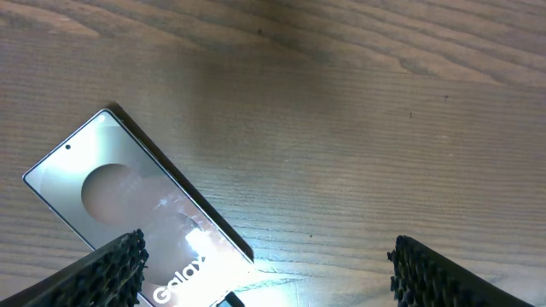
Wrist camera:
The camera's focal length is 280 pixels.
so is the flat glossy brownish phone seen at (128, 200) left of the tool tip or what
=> yep
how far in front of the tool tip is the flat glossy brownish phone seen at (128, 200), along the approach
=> Still 9.5 cm.
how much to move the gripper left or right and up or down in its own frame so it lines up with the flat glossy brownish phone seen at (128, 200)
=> It's 10.7 cm to the left and 4.7 cm down in the gripper's frame.
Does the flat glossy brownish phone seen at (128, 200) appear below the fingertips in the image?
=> Nope.
